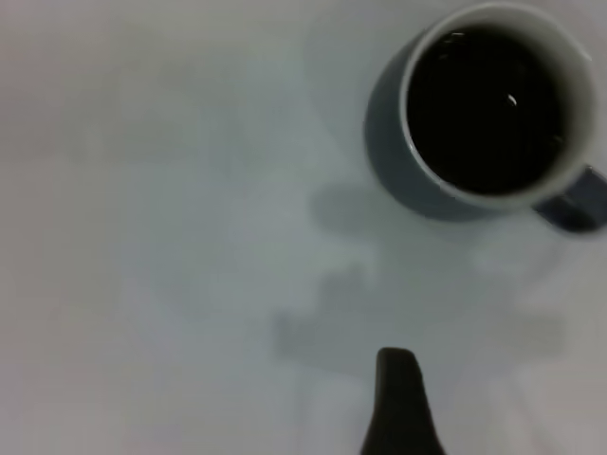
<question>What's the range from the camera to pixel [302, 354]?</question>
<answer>about 333 millimeters</answer>
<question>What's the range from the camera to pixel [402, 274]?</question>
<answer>about 336 millimeters</answer>
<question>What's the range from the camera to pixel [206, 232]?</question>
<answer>about 331 millimeters</answer>
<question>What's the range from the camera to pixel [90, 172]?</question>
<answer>about 329 millimeters</answer>
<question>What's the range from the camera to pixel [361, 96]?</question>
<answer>about 336 millimeters</answer>
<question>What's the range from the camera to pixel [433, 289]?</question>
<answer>about 336 millimeters</answer>
